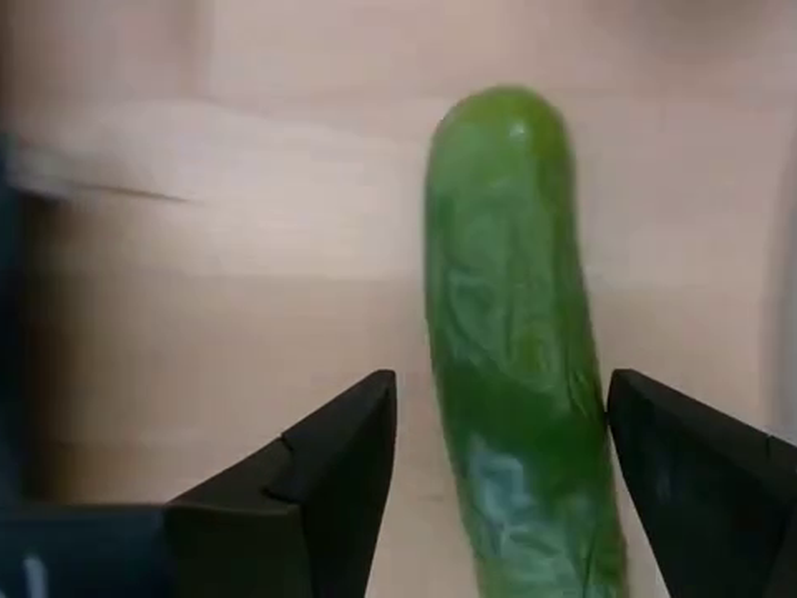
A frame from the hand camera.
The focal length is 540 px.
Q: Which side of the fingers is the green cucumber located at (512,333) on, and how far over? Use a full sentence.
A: The off-center distance of the green cucumber located at (512,333) from the gripper centerline is 0.003 m right.
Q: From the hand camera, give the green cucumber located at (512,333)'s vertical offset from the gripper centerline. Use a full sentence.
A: From the hand camera's perspective, the green cucumber located at (512,333) is offset from the gripper centerline by 0.013 m up.
